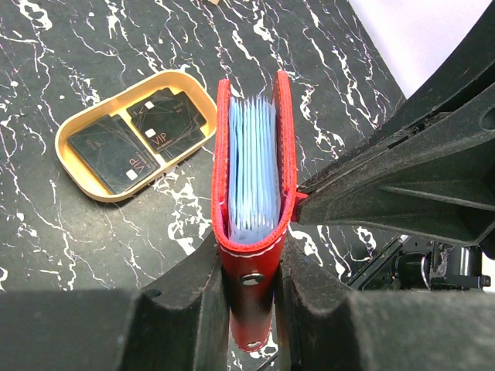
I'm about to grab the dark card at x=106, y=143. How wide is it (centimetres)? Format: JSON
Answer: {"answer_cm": 8.5}
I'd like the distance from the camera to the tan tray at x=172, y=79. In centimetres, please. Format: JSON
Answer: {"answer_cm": 43.6}
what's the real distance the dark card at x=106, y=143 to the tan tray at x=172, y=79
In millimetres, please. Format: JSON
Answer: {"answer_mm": 122}
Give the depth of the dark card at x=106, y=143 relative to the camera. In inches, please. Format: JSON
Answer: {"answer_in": 15.2}
